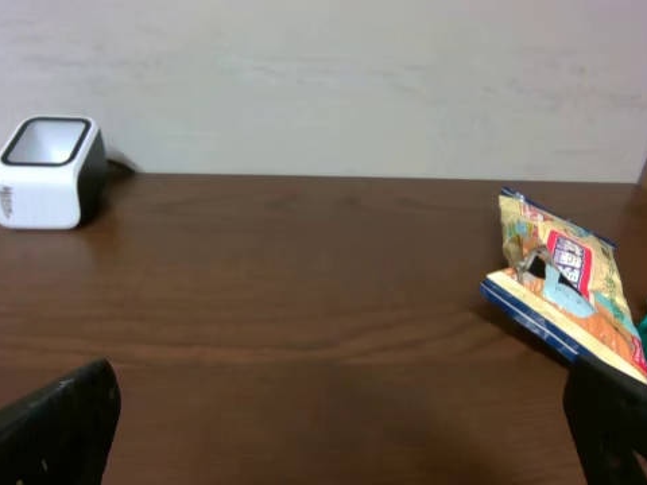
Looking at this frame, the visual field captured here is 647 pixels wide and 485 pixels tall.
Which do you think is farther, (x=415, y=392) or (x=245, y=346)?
(x=245, y=346)

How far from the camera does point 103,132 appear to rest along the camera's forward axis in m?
0.56

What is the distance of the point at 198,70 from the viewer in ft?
1.72

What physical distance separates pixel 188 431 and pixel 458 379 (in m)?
0.18

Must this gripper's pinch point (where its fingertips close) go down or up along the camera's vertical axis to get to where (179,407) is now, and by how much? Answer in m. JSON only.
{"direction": "down", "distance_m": 0.072}

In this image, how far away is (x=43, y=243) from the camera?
0.44m

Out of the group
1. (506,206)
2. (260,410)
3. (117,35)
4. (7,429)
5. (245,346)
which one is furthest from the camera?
(117,35)

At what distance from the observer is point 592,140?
59.6 cm

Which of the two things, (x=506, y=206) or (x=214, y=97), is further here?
(x=214, y=97)

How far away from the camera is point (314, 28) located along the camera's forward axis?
50.7 cm

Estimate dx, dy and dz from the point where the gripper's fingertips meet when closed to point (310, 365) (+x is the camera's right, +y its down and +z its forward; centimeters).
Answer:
(-1.1, 5.4, 22.1)

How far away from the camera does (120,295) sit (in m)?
0.38

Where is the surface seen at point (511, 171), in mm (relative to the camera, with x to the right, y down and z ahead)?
(268, -101, 614)

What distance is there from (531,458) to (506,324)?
0.12 meters

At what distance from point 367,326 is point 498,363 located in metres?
0.10

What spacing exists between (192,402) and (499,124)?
0.51 meters

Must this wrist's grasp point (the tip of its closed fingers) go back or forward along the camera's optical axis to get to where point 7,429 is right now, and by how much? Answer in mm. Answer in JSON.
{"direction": "back", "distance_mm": 29}

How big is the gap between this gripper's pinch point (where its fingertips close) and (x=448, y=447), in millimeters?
204

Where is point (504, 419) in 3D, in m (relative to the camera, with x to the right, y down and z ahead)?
(0.118, 0.115, 0.280)

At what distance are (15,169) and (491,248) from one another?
1.599 ft

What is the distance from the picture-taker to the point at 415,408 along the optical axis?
0.29 m

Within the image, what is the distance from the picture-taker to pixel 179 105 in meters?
0.55

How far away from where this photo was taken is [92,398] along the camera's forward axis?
86mm

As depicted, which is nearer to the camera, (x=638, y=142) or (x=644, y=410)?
(x=644, y=410)

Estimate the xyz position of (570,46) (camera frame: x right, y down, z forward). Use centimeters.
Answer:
(30.9, -24.5, 53.1)

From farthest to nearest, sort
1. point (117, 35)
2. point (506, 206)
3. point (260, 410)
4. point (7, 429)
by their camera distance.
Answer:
point (117, 35) → point (506, 206) → point (260, 410) → point (7, 429)

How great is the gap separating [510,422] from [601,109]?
49.0 cm
